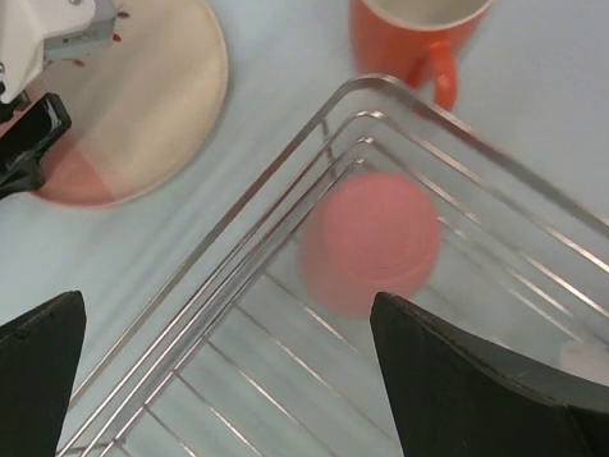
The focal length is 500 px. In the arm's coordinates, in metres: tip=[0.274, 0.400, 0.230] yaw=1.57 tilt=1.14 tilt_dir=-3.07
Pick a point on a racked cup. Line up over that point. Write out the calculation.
Racked cup: at (369, 243)
Spot straight below the gripper: (277, 342)
Gap right in the picture ≈ 0.051 m
Gap up in the picture ≈ 0.034 m
Picture right, in the arm's axes = (cos(yaw), sin(yaw)) = (cos(1.57), sin(1.57)) = (0.001, 1.000)
Picture up, in the arm's axes = (-sin(yaw), cos(yaw)) = (-1.000, 0.001)
Move = gap right · picture right + gap up · picture up = 0.051 · (0.001, 1.000) + 0.034 · (-1.000, 0.001) = (-0.034, 0.051) m
Target = tip + move = (0.274, 0.400) + (-0.034, 0.051) = (0.240, 0.451) m
Distance to move = √((-0.034)² + 0.051²) = 0.061 m
Lined up to begin with (within 0.02 m)? 0.061 ≥ 0.02, so no
